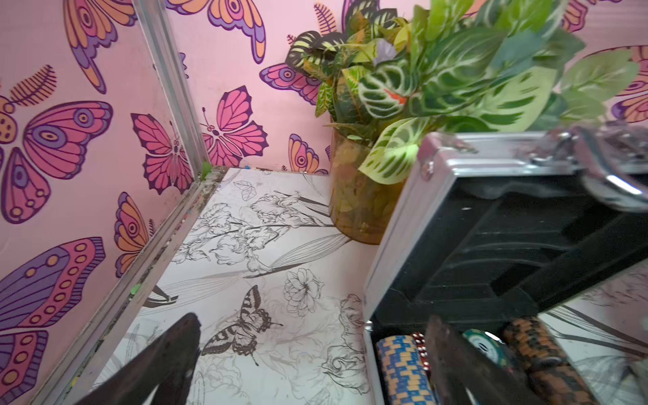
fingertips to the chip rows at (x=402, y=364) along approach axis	0.060 m.
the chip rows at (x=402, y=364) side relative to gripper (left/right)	Right.
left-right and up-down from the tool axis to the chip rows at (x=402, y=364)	0.083 m to the right; 0.134 m down.
